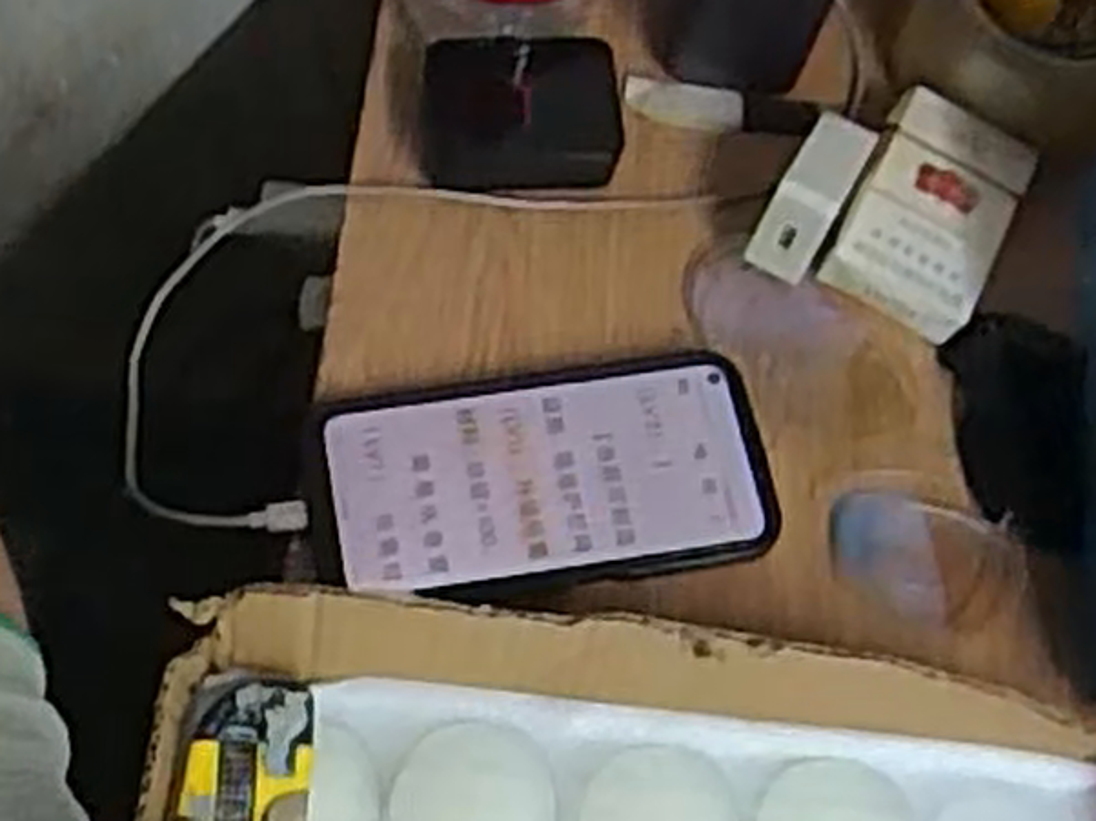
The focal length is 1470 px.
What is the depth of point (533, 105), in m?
0.568
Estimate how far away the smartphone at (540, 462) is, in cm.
52.8
